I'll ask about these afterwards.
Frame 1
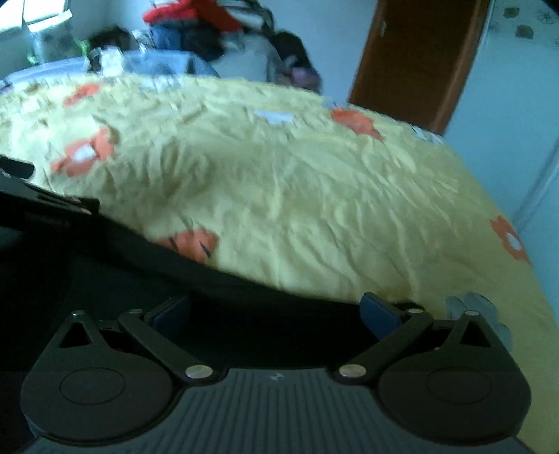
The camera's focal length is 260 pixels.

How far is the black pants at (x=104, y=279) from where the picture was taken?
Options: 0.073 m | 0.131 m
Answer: 0.131 m
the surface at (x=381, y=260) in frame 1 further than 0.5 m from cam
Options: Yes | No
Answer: No
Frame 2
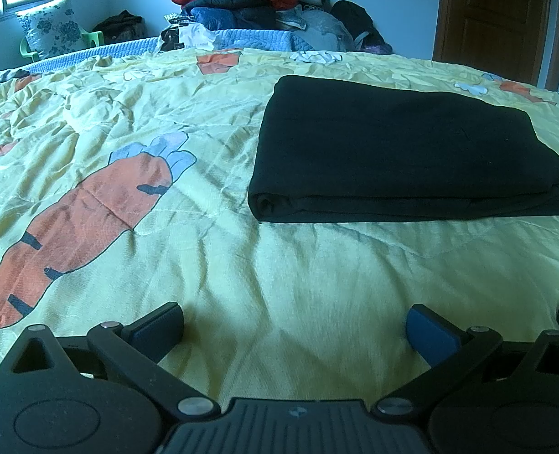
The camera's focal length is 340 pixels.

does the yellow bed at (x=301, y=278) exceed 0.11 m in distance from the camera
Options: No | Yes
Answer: Yes
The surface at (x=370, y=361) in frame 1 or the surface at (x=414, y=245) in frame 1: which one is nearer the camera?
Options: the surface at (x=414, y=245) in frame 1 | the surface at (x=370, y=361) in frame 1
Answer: the surface at (x=370, y=361) in frame 1
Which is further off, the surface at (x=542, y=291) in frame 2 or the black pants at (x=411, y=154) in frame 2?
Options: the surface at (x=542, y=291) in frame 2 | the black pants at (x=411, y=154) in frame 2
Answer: the black pants at (x=411, y=154) in frame 2
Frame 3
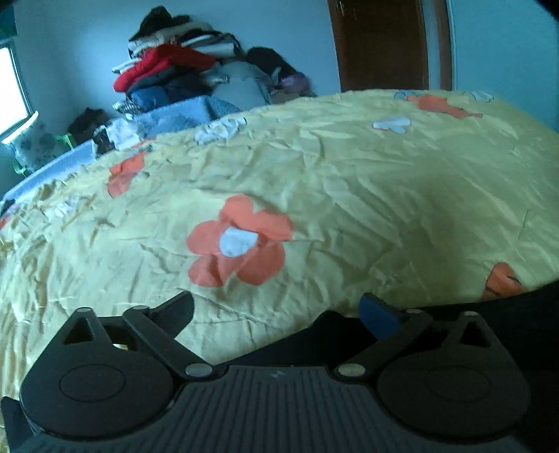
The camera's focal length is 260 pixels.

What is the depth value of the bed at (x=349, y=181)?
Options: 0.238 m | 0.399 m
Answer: 0.238 m
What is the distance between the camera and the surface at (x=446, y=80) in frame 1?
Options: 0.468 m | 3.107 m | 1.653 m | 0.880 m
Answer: 1.653 m
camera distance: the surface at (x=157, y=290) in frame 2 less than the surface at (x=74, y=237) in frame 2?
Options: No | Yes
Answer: Yes
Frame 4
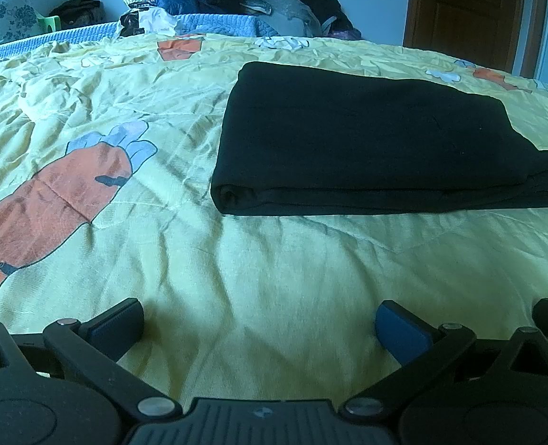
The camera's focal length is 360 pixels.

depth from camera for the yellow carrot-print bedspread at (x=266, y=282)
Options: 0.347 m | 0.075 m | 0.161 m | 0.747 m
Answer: 0.161 m
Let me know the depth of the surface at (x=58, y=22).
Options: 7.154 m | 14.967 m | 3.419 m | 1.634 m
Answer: 1.634 m
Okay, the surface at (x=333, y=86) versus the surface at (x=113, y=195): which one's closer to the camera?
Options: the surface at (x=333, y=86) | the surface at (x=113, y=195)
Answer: the surface at (x=113, y=195)
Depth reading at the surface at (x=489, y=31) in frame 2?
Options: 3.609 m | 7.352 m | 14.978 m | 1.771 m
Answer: 1.771 m
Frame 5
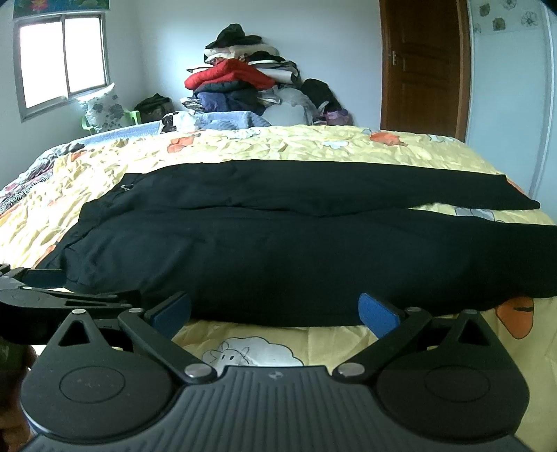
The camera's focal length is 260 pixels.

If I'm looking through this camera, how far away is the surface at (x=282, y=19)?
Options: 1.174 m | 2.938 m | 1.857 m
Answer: 1.857 m
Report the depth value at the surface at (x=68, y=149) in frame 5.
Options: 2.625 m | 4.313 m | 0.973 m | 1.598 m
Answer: 0.973 m
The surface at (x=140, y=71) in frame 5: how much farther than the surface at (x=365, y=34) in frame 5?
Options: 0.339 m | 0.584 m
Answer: 0.584 m
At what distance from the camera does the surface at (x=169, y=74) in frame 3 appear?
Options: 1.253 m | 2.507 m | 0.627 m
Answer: 1.253 m
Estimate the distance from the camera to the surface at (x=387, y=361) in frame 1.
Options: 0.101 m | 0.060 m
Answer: 0.060 m
